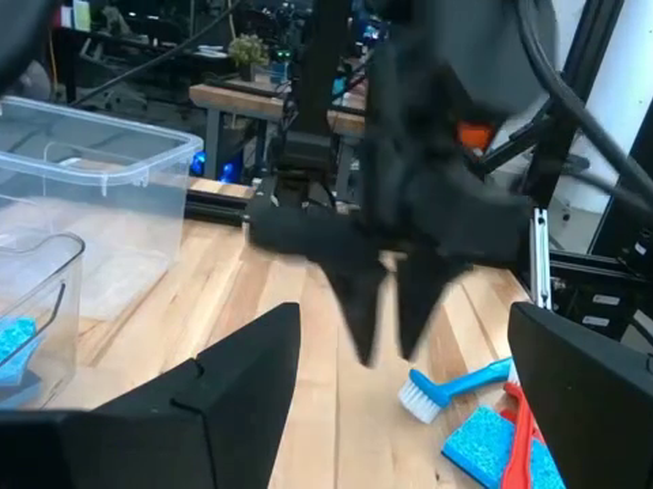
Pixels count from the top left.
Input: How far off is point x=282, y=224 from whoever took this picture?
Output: around 245 millimetres
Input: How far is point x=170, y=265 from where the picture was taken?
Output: around 529 millimetres
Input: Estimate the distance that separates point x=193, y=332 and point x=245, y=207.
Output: around 304 millimetres
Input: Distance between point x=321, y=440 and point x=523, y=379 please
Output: around 267 millimetres
